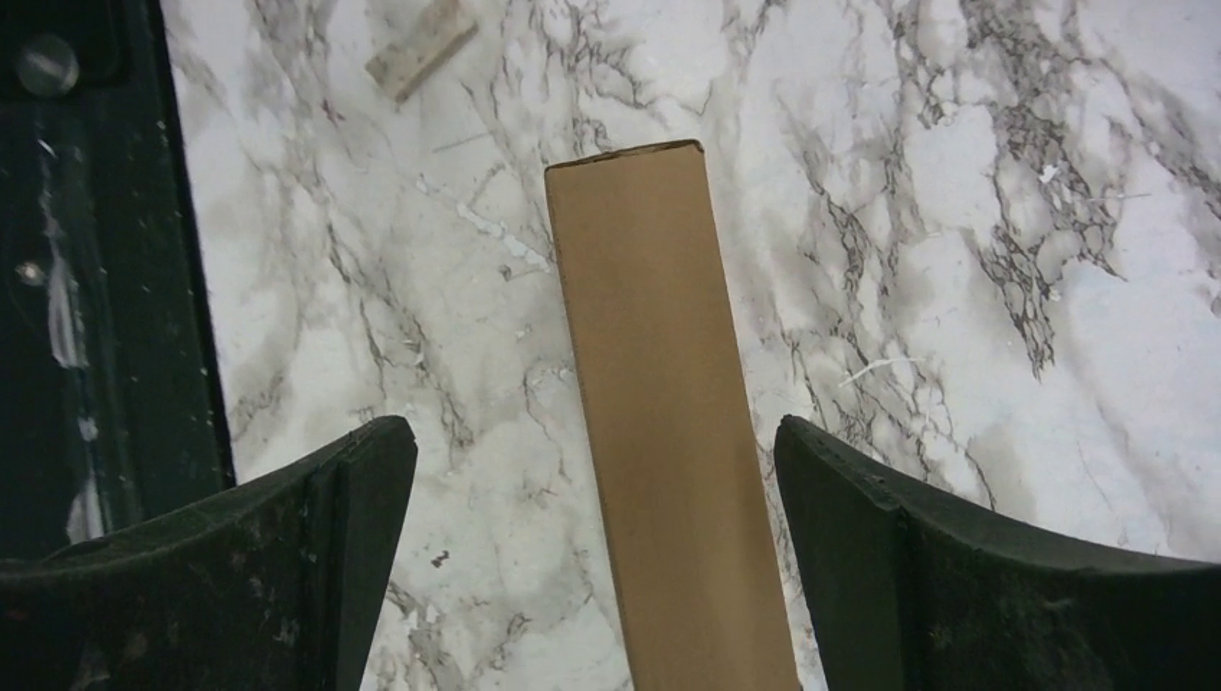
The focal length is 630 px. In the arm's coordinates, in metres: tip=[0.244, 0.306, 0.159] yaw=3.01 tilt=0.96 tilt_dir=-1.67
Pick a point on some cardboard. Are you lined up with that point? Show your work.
Cardboard: pixel (642, 274)
Going straight down, the gripper lands at: (606, 422)
Gap right in the image ≈ 0.012 m
Gap up in the image ≈ 0.046 m
Image right, in the arm's axes = (cos(yaw), sin(yaw)) = (cos(3.01), sin(3.01)) = (-0.991, 0.131)
Image up, in the arm's axes = (-sin(yaw), cos(yaw)) = (-0.131, -0.991)
Move = gap right × image right + gap up × image up = 0.012 × (-0.991, 0.131) + 0.046 × (-0.131, -0.991) = (-0.018, -0.044) m
Goal = tip + move = (0.244, 0.306) + (-0.018, -0.044) = (0.226, 0.262) m
Distance to move = √((-0.018)² + (-0.044)²) = 0.048 m
Lined up (within 0.02 m)? 0.048 ≥ 0.02, so no
